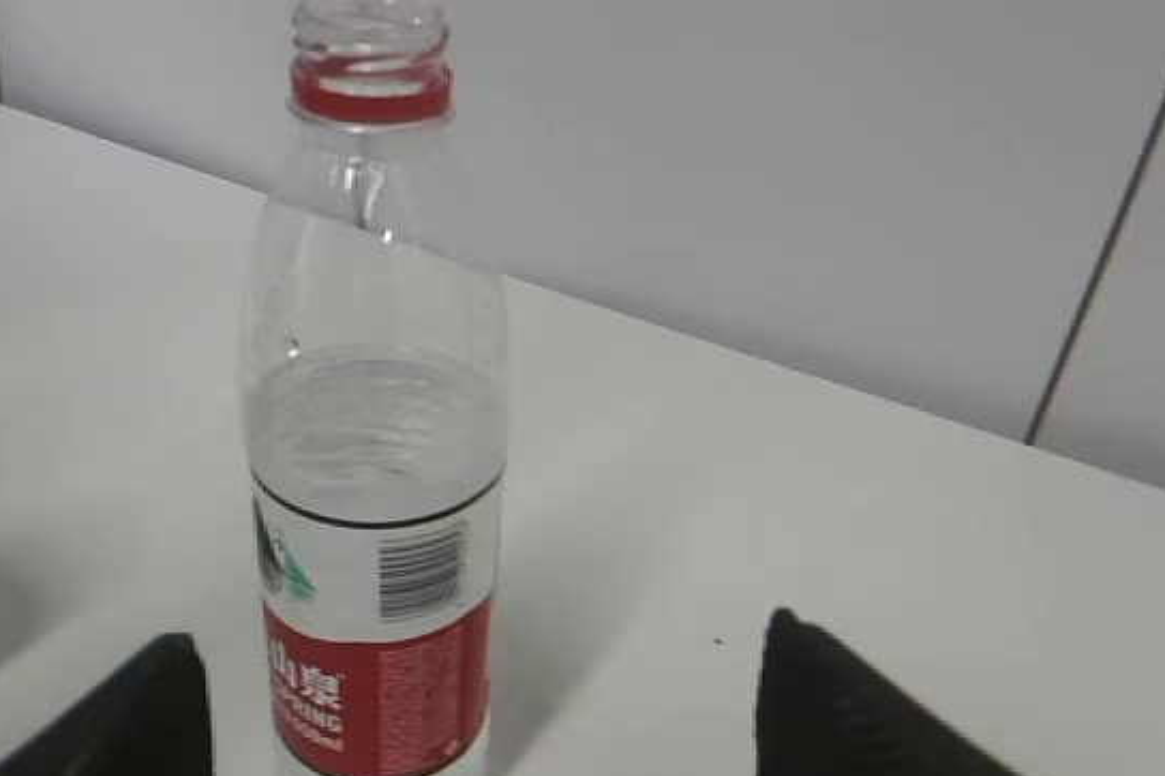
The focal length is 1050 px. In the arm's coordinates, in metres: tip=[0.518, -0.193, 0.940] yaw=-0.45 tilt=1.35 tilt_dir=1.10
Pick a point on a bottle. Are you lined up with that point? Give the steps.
Bottle: at (371, 491)
Going straight down, the gripper lands: below the image
Gap right in the image ≈ -0.018 m
Gap up in the image ≈ 0.097 m
Image right, in the arm's axes = (cos(yaw), sin(yaw)) = (cos(-0.45), sin(-0.45)) = (0.900, -0.435)
Image up, in the arm's axes = (-sin(yaw), cos(yaw)) = (0.435, 0.900)
Move = gap right * image right + gap up * image up = -0.018 * (0.900, -0.435) + 0.097 * (0.435, 0.900) = (0.026, 0.095) m
New position = tip + move = (0.518, -0.193) + (0.026, 0.095) = (0.544, -0.098) m
Distance to move = sqrt(0.026^2 + 0.095^2) = 0.098 m
Lined up (within 0.02 m)? 0.098 >= 0.02, so no
